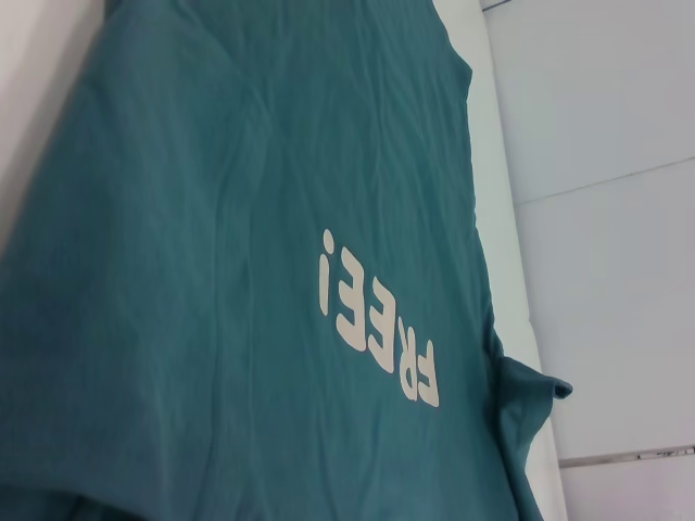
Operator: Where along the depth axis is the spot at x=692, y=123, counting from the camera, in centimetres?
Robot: It's about 90.7 centimetres away.
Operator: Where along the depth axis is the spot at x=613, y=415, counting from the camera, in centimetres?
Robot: It's about 83.1 centimetres away.
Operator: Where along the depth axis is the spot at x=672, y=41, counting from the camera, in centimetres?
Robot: It's about 96.0 centimetres away.
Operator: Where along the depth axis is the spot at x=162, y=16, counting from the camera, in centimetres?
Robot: It's about 23.5 centimetres away.
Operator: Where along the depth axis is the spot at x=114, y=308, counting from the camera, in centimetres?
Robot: It's about 16.6 centimetres away.
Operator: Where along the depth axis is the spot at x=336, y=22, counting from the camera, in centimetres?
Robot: It's about 43.4 centimetres away.
